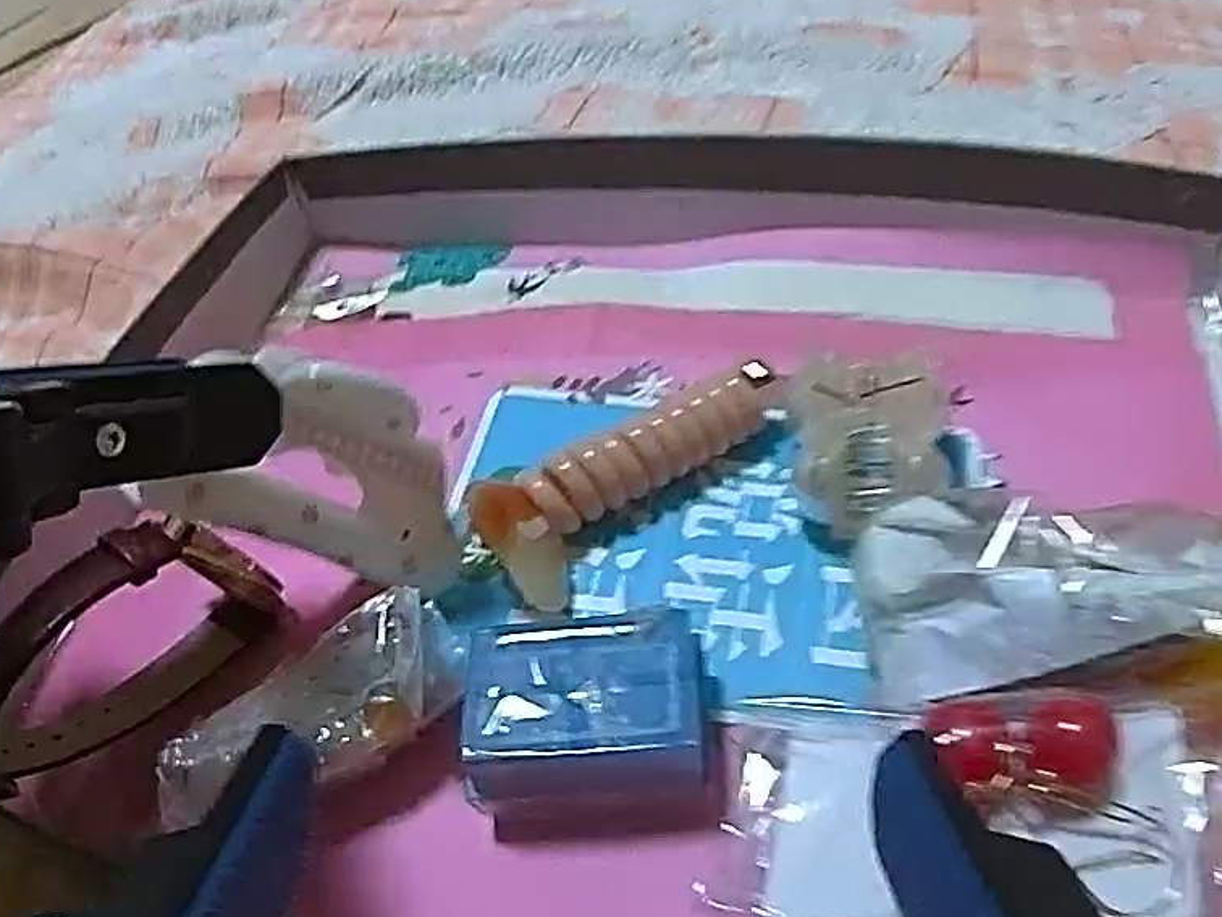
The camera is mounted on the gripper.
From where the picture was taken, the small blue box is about 0.166 m away.
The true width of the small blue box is 0.043 m.
